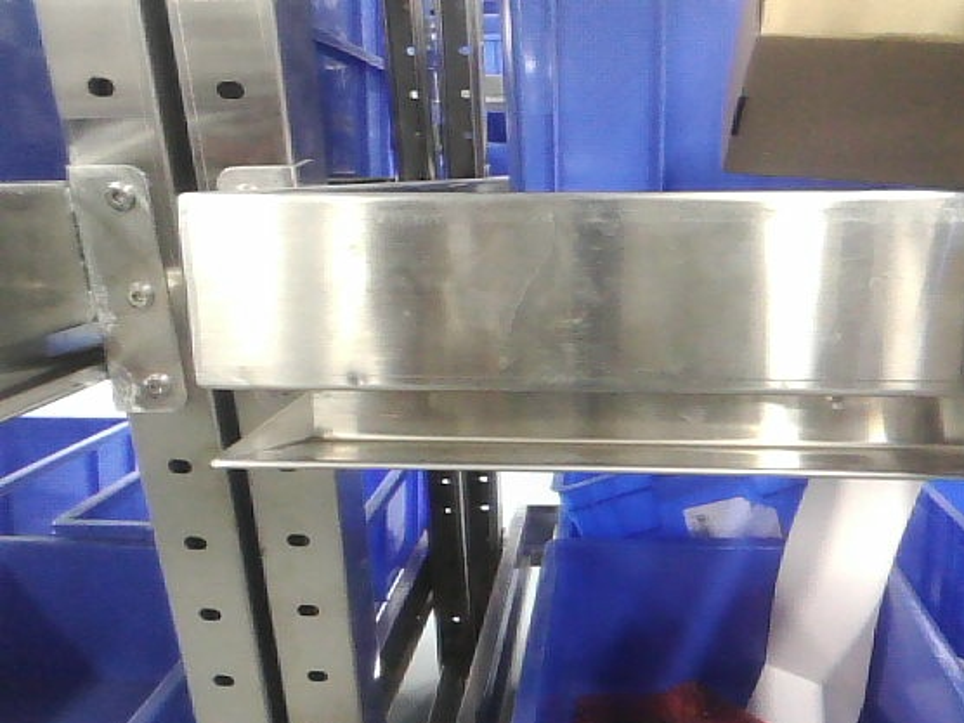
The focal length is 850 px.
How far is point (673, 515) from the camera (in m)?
0.948
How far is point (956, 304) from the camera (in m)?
0.287
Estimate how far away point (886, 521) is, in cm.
84.3
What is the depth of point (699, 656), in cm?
92.9
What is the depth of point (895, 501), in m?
0.851
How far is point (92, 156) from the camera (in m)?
0.410
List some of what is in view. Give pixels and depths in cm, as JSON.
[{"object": "brown cardboard box", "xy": [886, 111], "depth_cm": 37.9}, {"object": "perforated steel shelf upright", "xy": [264, 642], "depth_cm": 51.6}, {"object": "black perforated rack upright", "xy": [436, 51], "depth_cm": 103.0}, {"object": "steel mounting bracket", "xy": [120, 238], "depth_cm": 42.2}, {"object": "stainless steel shelf tray", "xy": [820, 333], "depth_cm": 29.3}, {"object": "blue bin upper shelf", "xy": [607, 96], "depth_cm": 53.4}]
